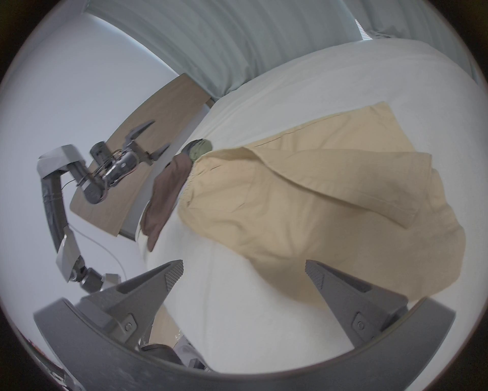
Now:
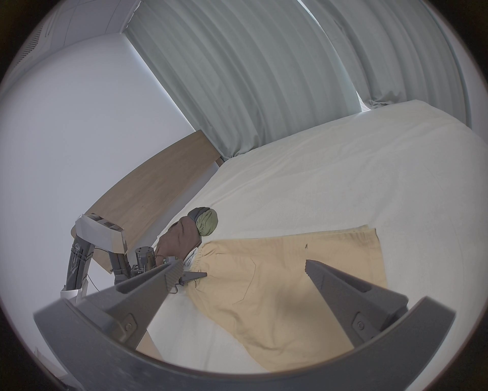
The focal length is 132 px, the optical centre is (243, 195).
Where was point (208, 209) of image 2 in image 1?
[201, 140]
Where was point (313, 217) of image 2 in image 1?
[319, 108]
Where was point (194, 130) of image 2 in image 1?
[177, 74]
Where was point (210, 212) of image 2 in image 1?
[203, 141]
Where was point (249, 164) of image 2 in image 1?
[242, 94]
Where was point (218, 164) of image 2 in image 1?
[209, 106]
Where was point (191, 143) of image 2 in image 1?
[176, 87]
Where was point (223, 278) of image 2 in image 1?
[218, 188]
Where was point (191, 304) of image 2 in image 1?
[188, 232]
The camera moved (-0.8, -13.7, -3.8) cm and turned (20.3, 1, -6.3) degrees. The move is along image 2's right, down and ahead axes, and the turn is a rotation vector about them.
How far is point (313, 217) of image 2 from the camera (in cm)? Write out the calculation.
In image 1: (319, 108)
Lens distortion: too large to triangulate
Estimated depth ≈ 32.1 cm
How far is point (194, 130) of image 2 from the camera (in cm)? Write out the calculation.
In image 1: (177, 74)
Lens distortion: too large to triangulate
Estimated depth ≈ 137.0 cm
